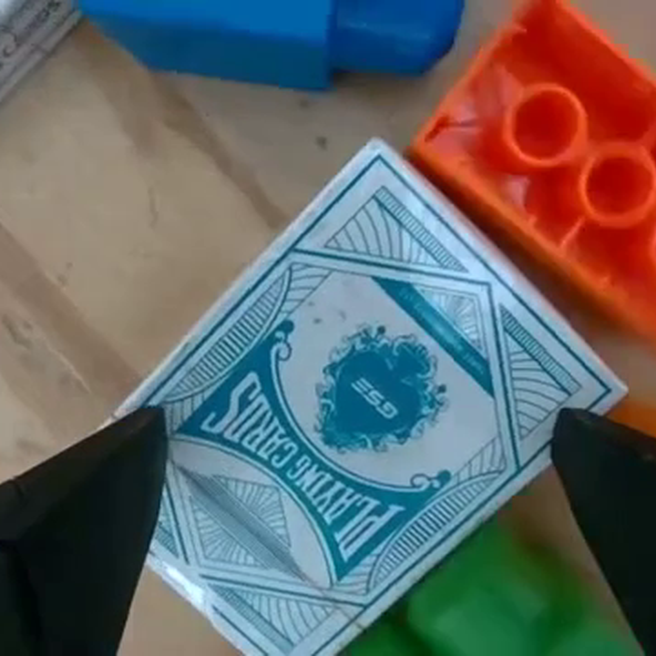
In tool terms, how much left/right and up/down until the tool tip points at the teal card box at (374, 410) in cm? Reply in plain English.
Roughly 0.0 cm right and 0.6 cm up.
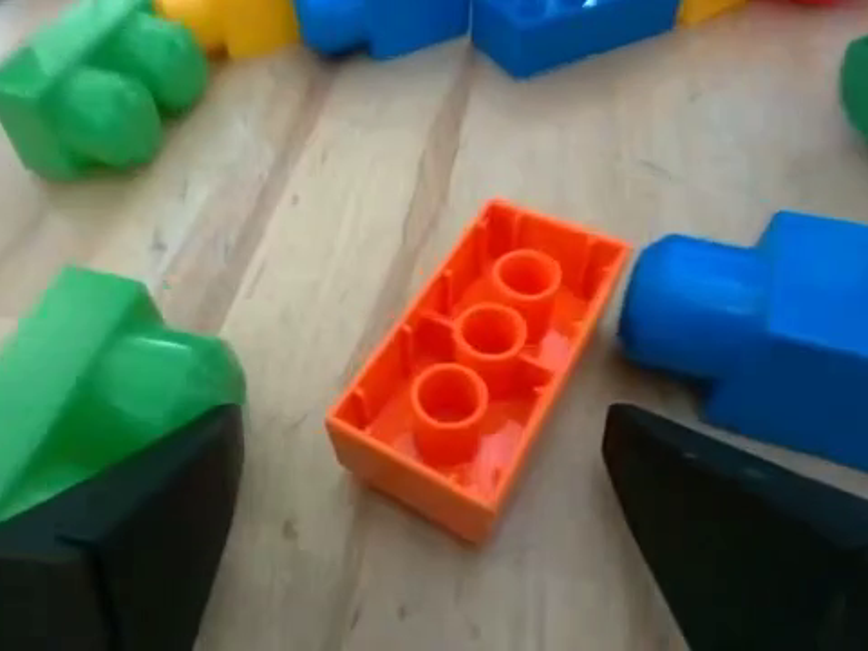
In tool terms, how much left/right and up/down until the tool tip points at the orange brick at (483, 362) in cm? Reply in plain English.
Roughly 0.9 cm right and 1.4 cm up.
